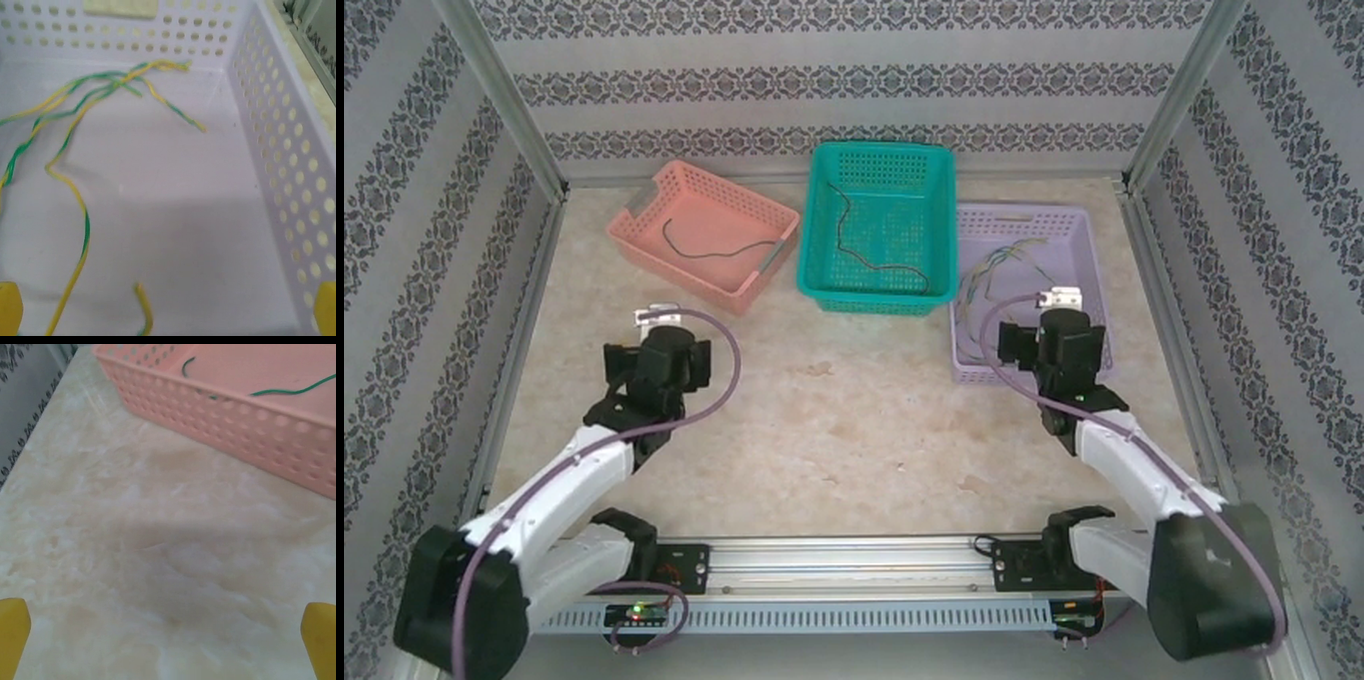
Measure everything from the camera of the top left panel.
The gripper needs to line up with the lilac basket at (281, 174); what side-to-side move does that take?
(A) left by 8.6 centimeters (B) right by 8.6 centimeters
B
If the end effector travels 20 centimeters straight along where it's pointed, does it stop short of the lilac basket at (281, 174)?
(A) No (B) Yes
A
